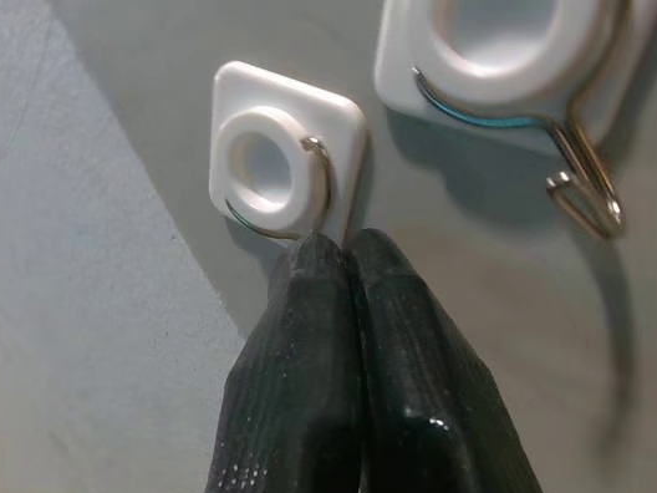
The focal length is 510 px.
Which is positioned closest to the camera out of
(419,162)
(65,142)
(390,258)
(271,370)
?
(271,370)

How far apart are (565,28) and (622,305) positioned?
5.1cm

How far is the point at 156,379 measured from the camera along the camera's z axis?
0.23 m

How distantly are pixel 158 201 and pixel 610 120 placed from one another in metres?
0.14

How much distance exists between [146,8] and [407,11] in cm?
8.9

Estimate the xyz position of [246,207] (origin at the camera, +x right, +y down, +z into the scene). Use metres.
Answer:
(-0.021, -0.010, 0.127)

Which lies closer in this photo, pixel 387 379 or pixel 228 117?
pixel 387 379

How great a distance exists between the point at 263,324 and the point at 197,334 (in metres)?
0.13

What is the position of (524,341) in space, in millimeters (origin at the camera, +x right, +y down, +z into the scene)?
(41, 20, 108)

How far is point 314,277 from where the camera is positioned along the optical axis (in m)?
0.07

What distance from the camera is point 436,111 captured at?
0.09 meters

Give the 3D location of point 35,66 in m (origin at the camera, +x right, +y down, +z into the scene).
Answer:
(-0.110, -0.067, 0.180)

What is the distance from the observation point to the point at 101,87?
6.44 inches

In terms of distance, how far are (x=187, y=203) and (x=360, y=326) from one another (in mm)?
109

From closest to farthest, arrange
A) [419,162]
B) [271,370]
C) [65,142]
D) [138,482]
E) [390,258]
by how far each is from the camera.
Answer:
[271,370], [390,258], [419,162], [65,142], [138,482]

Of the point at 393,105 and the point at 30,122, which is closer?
the point at 393,105

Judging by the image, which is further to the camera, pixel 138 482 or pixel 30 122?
pixel 138 482

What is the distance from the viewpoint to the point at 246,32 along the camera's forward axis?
0.12m

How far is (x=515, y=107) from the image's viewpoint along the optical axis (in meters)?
0.08

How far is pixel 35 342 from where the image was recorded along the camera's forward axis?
0.948 ft

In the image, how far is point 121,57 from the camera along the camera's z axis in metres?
0.15

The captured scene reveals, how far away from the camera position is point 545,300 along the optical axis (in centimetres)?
10.1

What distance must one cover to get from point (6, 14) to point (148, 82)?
75mm
